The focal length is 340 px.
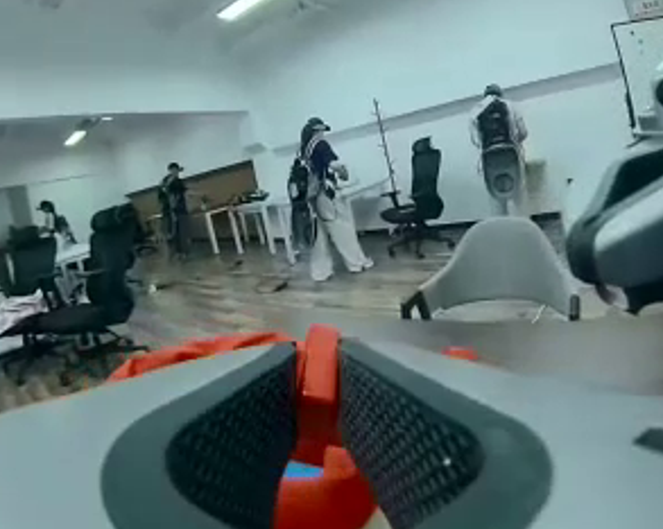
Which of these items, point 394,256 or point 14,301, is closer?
point 14,301

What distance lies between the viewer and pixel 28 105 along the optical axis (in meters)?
2.31

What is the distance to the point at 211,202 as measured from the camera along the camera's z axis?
18.606ft

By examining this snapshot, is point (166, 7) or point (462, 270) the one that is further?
point (166, 7)

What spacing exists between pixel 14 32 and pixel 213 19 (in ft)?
8.03

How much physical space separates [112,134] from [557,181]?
620.1 cm

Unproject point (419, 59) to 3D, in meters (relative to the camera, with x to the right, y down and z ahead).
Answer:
(1.031, -2.231, 3.291)

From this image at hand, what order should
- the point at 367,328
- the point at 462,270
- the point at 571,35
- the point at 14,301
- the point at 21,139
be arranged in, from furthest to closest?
1. the point at 21,139
2. the point at 571,35
3. the point at 14,301
4. the point at 462,270
5. the point at 367,328

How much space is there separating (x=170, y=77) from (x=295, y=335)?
13.493ft

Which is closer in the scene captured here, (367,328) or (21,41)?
(367,328)

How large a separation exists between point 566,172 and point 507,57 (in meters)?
1.34

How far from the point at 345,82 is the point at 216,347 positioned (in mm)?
4228

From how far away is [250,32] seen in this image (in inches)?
147.87

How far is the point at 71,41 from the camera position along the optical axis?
8.096 feet

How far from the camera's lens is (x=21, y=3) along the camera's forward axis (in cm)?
193.5

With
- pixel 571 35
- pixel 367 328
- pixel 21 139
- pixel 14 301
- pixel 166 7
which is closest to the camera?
pixel 367 328

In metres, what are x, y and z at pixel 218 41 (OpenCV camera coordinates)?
(-1.611, -3.094, 3.964)

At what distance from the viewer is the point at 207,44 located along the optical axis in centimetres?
383.0

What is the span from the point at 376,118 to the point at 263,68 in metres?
1.90

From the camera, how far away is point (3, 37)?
1923 mm

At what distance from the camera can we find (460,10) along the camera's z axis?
2.84m

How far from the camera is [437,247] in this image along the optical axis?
3.54 meters

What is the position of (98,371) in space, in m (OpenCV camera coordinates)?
(-1.572, 0.820, 2.117)
